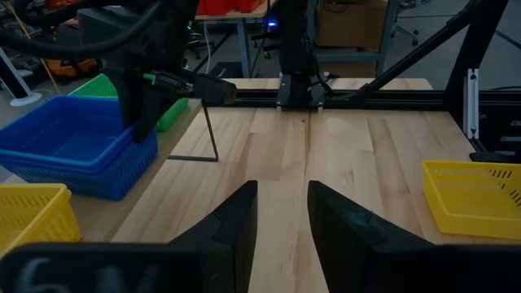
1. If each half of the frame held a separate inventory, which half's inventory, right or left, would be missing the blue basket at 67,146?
right
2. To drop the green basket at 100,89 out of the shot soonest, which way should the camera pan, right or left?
right
